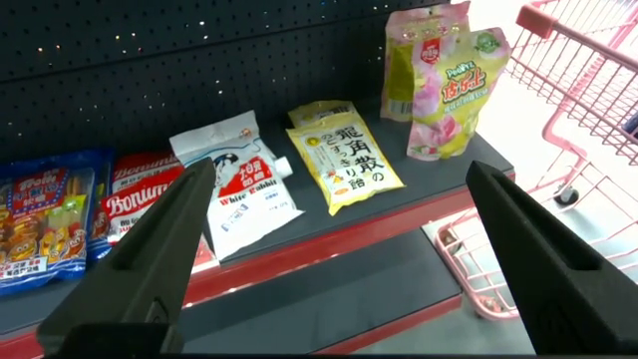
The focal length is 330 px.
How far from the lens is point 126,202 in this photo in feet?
1.511

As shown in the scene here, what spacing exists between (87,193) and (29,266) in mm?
122

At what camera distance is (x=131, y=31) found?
1.516 feet

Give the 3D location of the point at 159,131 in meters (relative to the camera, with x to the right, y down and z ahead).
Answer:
(-0.285, -0.098, 0.582)

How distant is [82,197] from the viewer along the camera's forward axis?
483 millimetres

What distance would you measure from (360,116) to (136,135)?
1.364 feet

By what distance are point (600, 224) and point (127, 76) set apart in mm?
1497

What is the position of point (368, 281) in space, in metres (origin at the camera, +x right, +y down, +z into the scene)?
(0.125, 0.241, 0.822)

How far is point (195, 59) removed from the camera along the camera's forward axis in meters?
0.521

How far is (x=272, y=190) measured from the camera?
1.597ft

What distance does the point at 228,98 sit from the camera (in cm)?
59.0

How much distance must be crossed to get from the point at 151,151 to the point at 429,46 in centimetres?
50.5

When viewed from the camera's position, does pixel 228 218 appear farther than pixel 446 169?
No

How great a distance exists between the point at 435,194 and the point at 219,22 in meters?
0.431

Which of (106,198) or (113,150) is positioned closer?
(106,198)

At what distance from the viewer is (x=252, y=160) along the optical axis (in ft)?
1.665

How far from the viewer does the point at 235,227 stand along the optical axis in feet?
1.498

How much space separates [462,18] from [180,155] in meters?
0.530

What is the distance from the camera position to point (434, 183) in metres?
0.541

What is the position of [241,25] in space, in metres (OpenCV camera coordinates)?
(-0.121, -0.252, 0.511)
